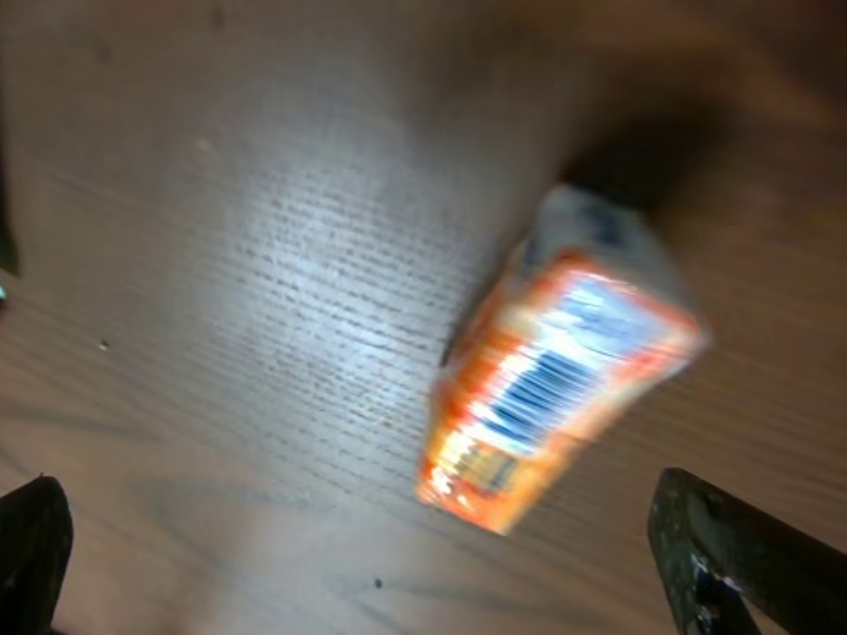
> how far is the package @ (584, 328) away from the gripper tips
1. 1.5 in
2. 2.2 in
2.
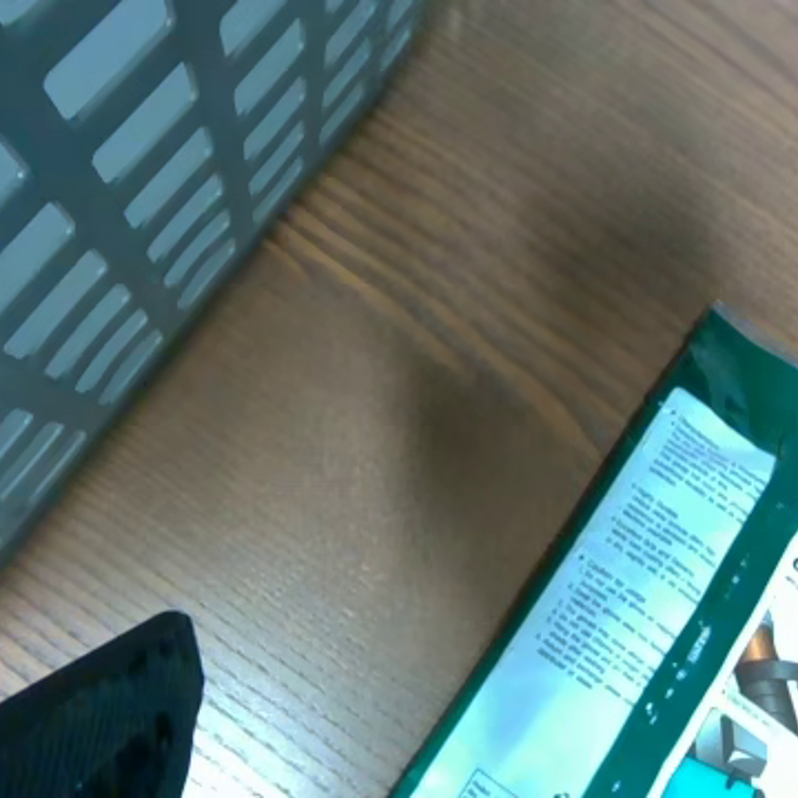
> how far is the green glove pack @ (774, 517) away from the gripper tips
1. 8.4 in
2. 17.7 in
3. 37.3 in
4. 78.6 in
1.
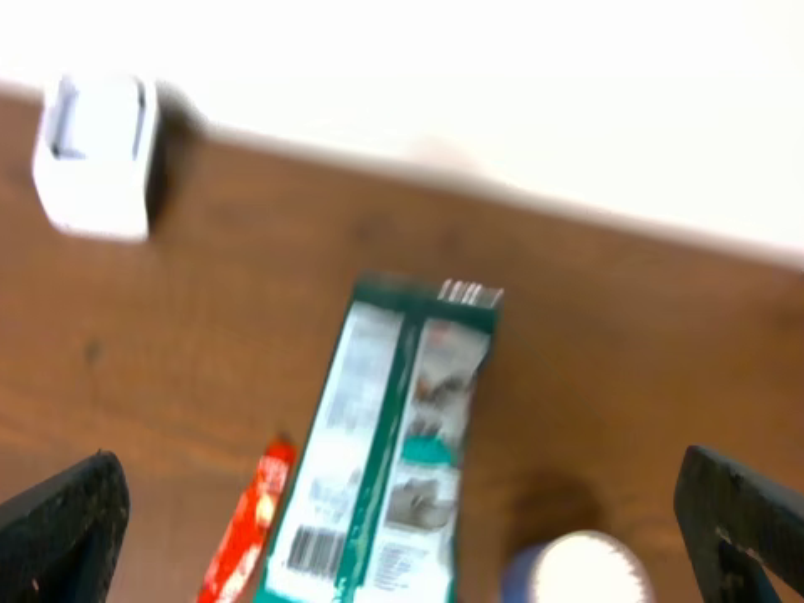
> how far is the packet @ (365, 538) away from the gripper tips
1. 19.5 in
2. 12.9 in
2.
